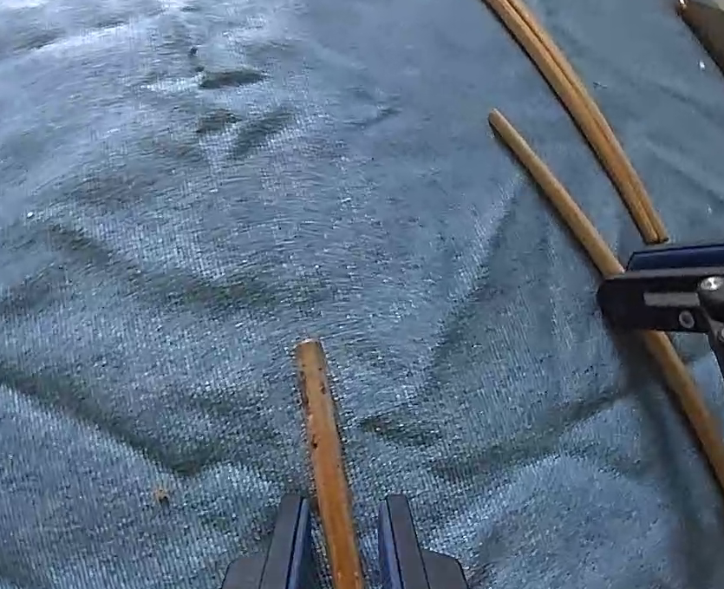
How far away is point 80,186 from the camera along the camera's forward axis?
143 millimetres

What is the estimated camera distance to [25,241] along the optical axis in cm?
13.2

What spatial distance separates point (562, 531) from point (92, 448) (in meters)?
0.13

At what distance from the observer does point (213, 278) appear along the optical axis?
14.1 cm

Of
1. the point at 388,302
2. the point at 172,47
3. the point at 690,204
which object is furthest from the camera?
the point at 690,204

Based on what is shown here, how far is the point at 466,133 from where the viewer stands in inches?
7.16

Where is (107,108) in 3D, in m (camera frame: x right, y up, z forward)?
(-0.083, 0.064, 0.155)

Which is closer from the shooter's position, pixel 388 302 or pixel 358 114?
pixel 388 302

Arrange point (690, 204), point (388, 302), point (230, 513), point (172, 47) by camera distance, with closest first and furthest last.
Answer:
point (230, 513) < point (388, 302) < point (172, 47) < point (690, 204)

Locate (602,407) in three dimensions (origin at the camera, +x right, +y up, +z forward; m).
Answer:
(0.075, -0.033, 0.152)

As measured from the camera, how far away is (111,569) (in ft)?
0.35

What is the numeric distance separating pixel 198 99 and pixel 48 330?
3.46 inches

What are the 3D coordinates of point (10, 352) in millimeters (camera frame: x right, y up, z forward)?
(-94, -12, 120)

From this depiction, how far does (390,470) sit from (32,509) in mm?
94

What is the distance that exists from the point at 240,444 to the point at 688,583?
152 millimetres

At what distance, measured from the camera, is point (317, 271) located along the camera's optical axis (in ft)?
0.49

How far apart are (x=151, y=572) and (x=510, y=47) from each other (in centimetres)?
23.3

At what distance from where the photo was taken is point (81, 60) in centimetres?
16.2

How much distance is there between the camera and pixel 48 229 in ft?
0.44

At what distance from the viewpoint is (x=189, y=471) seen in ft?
0.39

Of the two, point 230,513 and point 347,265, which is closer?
point 230,513

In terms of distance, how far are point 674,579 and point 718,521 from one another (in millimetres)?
30

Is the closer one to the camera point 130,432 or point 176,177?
point 130,432
